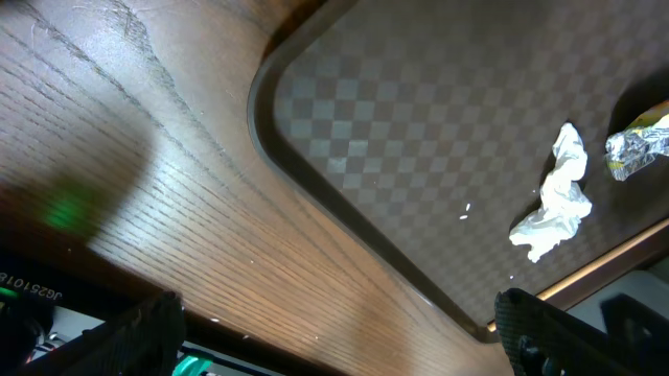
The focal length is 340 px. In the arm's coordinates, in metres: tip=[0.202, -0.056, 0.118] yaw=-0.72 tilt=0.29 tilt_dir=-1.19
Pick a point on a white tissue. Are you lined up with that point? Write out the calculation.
White tissue: pixel (549, 226)
Spot straight below the gripper: (279, 128)
Offset right in the image ≈ 0.219 m
Offset up in the image ≈ -0.103 m
Image right, in the arm's axes = (cos(yaw), sin(yaw)) = (cos(-0.72), sin(-0.72)) = (0.752, -0.659)
Image up, in the arm's axes = (-sin(yaw), cos(yaw)) = (0.659, 0.752)
Move = offset right × image right + offset up × image up = 0.219 × (0.752, -0.659) + (-0.103) × (0.659, 0.752) = (0.097, -0.222) m
Target = tip + move = (0.202, -0.056) + (0.097, -0.222) = (0.299, -0.278) m
Distance to move = √(0.097² + (-0.222)²) = 0.242 m
Lined up (within 0.02 m)? 0.242 ≥ 0.02, so no
